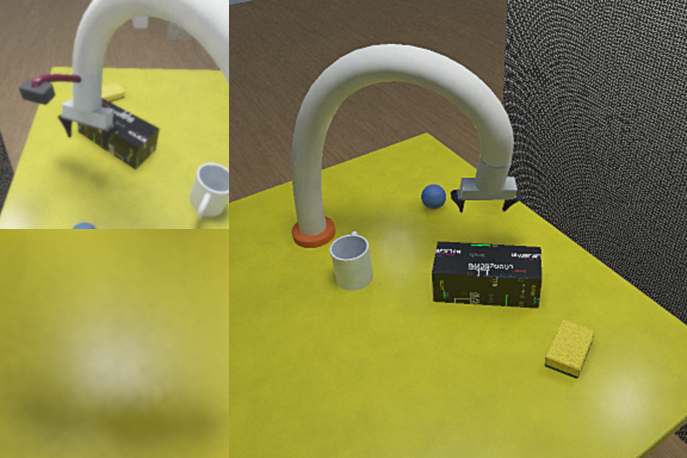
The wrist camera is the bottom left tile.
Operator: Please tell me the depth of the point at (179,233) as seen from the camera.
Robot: 9.6 in
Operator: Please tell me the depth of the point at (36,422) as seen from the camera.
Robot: 10.2 in
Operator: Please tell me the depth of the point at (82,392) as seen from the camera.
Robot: 10.1 in
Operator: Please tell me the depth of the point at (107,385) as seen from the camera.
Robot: 10.0 in
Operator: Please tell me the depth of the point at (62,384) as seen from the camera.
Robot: 10.1 in
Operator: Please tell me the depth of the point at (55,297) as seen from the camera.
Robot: 9.9 in
